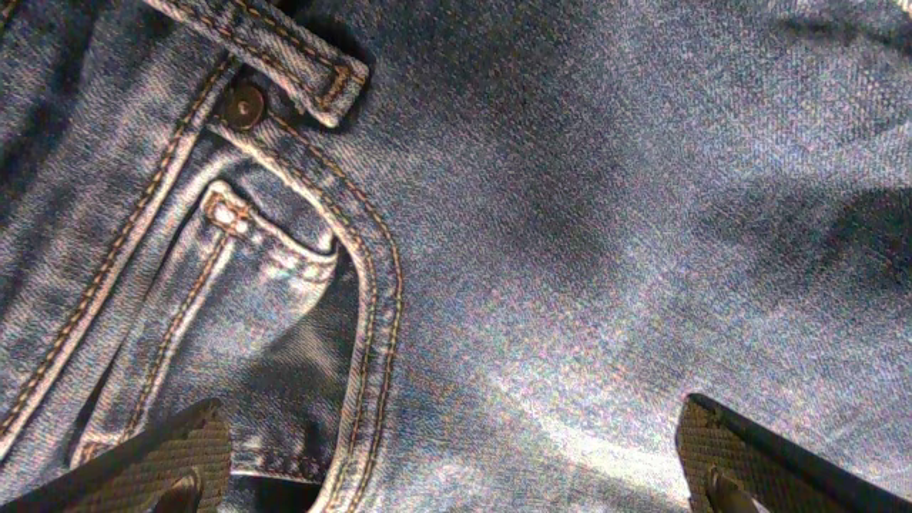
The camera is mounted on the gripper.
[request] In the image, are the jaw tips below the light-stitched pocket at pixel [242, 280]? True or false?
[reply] True
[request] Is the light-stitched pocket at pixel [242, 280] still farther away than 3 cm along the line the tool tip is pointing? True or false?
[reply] True
